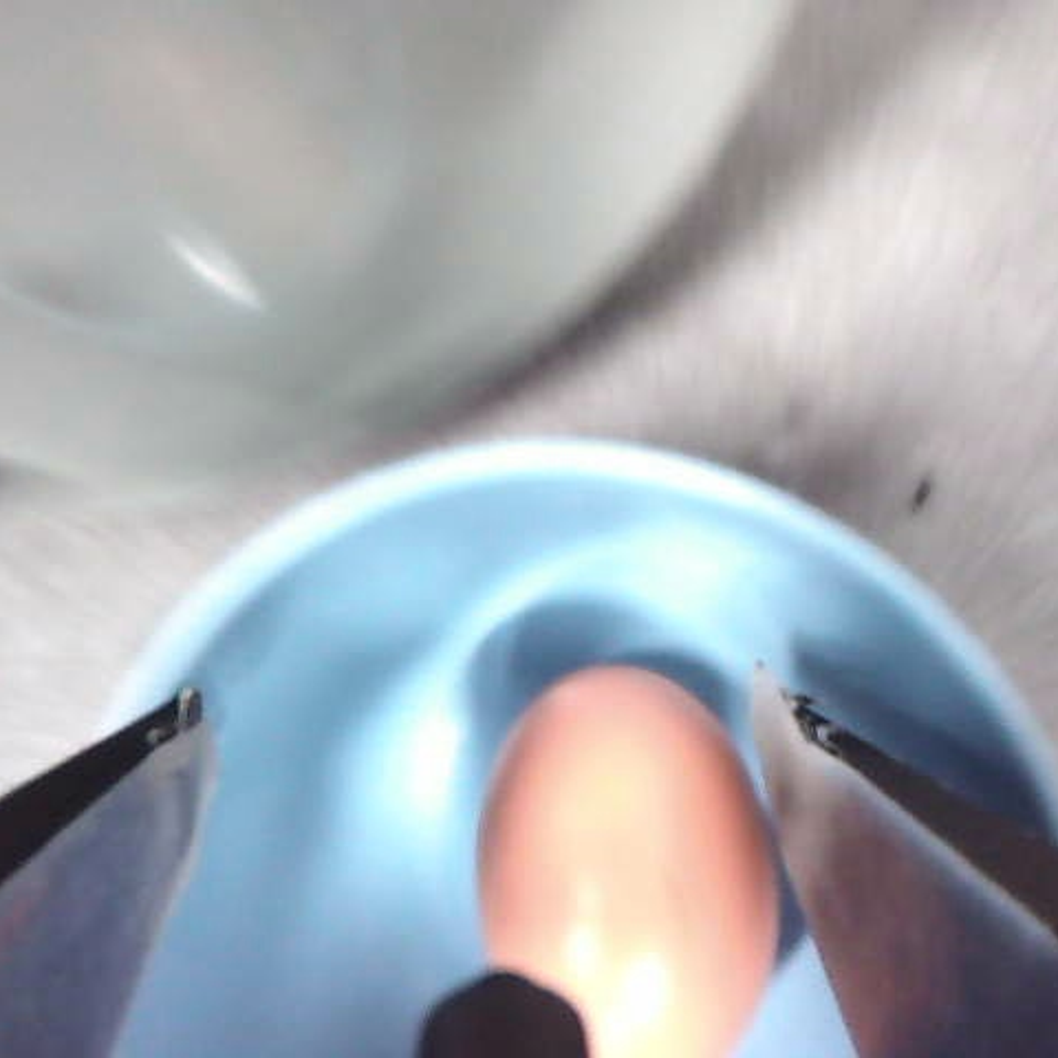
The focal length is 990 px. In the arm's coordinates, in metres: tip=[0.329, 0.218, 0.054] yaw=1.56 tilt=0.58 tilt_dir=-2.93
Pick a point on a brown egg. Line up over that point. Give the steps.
Brown egg: at (633, 847)
Spot straight below the gripper: (506, 719)
Offset right in the picture ≈ 0.019 m
Offset up in the picture ≈ -0.017 m
Picture right, in the arm's axes = (cos(yaw), sin(yaw)) = (cos(1.56), sin(1.56)) = (0.011, 1.000)
Picture up, in the arm's axes = (-sin(yaw), cos(yaw)) = (-1.000, 0.011)
Move = offset right * picture right + offset up * picture up = 0.019 * (0.011, 1.000) + (-0.017) * (-1.000, 0.011) = (0.017, 0.019) m
New position = tip + move = (0.329, 0.218) + (0.017, 0.019) = (0.346, 0.237) m
Length of the move = sqrt(0.017^2 + 0.019^2) = 0.025 m
Lined up before moving (within 0.02 m)? 0.025 >= 0.02, so no
